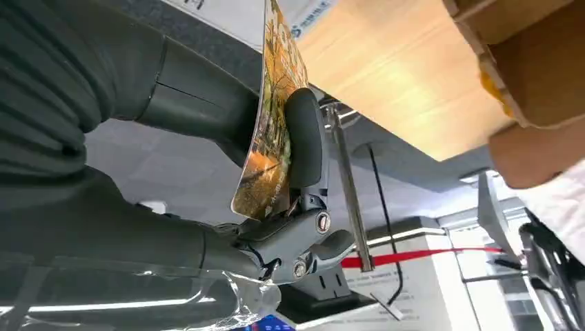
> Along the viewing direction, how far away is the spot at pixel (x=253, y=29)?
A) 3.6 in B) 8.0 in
B) 8.0 in
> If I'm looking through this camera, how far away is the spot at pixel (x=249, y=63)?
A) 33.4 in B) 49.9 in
B) 49.9 in
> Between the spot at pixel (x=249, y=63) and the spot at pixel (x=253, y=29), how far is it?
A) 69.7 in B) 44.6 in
B) 44.6 in
